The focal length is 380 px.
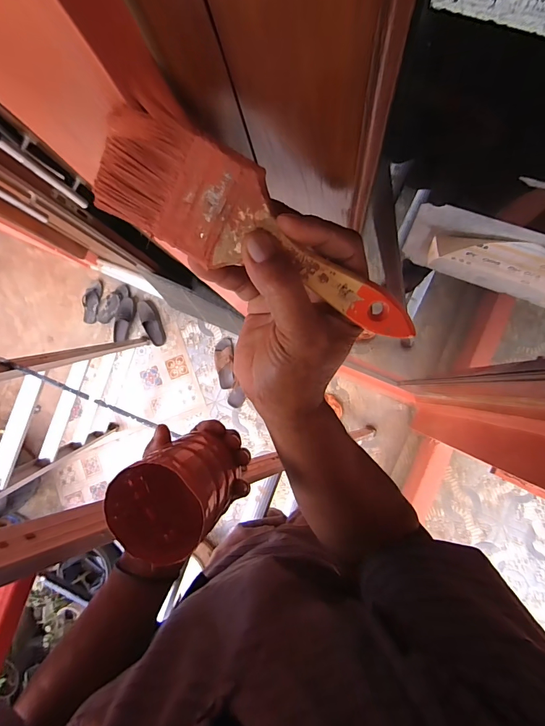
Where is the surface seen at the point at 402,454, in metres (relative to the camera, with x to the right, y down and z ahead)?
(0.651, 0.457, 1.887)

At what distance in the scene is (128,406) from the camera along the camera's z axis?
6.758 feet

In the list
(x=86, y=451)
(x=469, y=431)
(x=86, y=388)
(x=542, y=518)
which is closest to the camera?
(x=469, y=431)

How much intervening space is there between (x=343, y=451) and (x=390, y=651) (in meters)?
0.14

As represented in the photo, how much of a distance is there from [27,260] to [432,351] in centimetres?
231.3

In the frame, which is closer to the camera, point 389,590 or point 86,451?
point 389,590

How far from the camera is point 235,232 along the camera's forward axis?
0.716ft

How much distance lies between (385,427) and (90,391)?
4.497ft

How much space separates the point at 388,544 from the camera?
0.35m

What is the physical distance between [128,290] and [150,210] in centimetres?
206.2

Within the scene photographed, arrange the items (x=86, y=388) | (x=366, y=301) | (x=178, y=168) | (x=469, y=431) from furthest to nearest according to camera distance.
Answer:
1. (x=86, y=388)
2. (x=469, y=431)
3. (x=366, y=301)
4. (x=178, y=168)

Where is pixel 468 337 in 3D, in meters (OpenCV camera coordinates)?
(0.868, -0.115, 1.674)

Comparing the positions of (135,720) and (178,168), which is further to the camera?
(135,720)

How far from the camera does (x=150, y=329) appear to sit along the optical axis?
2.05m

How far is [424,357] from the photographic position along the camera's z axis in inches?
71.10

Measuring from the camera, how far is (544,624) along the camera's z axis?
1693 mm

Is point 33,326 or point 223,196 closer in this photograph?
point 223,196

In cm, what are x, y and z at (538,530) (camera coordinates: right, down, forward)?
(121.6, 76.5, 172.1)

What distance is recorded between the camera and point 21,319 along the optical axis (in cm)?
222.3

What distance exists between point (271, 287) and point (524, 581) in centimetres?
214.2

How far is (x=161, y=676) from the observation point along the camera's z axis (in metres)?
0.27

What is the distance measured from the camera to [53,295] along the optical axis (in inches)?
86.41

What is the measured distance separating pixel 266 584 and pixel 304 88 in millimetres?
396
